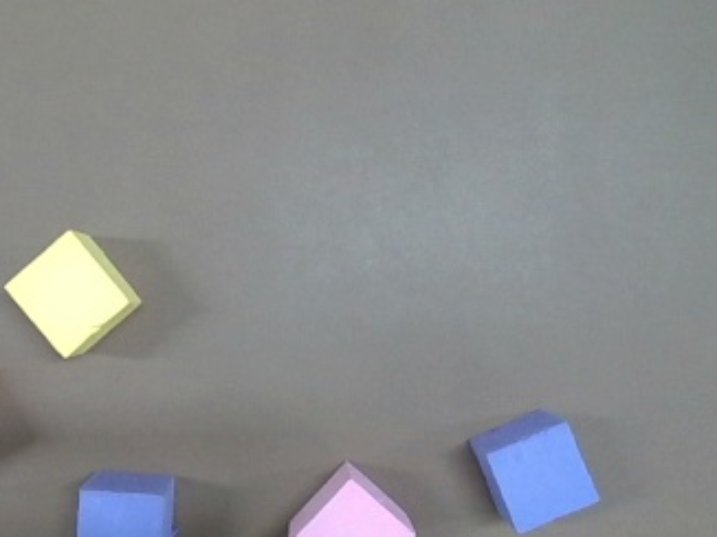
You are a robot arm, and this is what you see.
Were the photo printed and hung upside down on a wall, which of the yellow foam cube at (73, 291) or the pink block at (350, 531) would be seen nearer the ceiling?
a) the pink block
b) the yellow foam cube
a)

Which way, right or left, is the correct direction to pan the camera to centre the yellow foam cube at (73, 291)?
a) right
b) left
b)

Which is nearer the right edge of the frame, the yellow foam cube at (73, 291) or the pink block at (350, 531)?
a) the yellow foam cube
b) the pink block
b)

